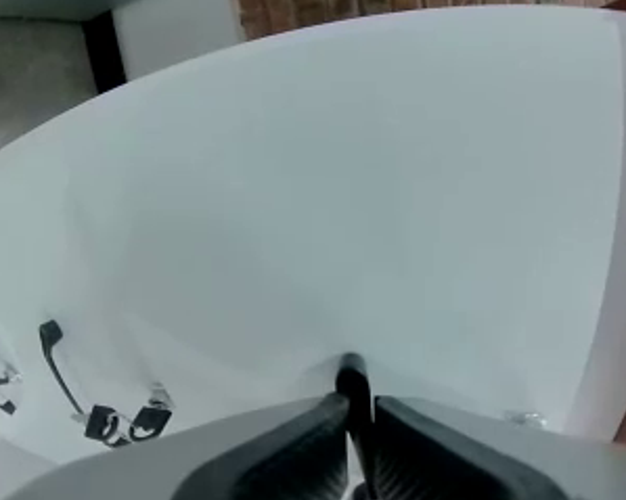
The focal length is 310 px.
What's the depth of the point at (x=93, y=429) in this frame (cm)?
15.9 centimeters
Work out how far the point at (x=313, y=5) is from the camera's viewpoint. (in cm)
53.2 centimeters
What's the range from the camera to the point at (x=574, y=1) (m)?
0.410 meters
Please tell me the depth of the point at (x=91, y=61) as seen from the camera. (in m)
0.607 meters
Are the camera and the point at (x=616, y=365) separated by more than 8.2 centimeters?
Yep
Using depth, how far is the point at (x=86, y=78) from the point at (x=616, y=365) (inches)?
37.6 inches
